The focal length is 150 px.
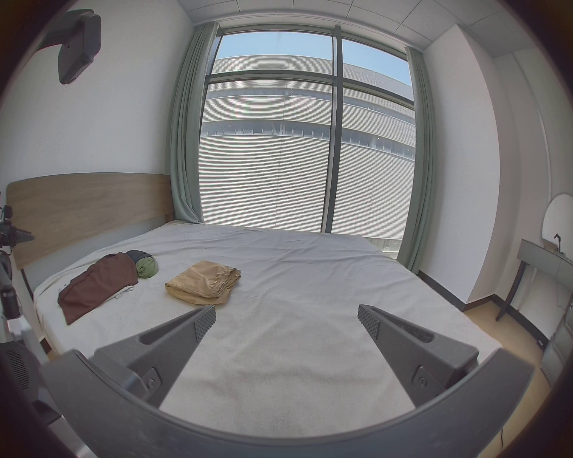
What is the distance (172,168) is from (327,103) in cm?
170.3

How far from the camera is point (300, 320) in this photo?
0.425 m

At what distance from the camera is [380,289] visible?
58.9 cm

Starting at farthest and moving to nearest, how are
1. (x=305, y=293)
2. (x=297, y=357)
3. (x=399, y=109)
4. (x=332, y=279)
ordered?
(x=399, y=109) → (x=332, y=279) → (x=305, y=293) → (x=297, y=357)

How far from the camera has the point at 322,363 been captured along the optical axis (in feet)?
0.942

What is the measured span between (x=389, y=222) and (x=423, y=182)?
0.580 m

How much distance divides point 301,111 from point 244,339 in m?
1.804

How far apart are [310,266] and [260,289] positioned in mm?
317

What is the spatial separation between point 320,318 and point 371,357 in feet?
0.614

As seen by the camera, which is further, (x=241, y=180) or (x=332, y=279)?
(x=241, y=180)

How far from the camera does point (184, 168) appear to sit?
1274 millimetres

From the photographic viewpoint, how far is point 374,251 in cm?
105.6

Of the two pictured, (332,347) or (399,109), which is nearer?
(332,347)

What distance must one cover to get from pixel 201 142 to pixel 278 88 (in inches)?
38.49

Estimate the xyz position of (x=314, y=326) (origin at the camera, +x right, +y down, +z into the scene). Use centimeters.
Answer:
(8.4, 28.0, 40.3)

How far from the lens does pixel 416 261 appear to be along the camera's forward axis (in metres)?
1.344

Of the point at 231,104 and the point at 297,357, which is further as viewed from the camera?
the point at 231,104

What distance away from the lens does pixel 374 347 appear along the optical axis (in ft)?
1.035

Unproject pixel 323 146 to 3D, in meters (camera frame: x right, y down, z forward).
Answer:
(0.380, -0.833, 1.426)

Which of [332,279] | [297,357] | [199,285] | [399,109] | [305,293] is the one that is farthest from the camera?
[399,109]

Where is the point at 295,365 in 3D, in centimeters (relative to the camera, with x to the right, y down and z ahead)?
(2.3, 31.0, 28.4)

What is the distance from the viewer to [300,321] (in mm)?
421

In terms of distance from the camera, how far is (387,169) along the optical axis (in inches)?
53.22
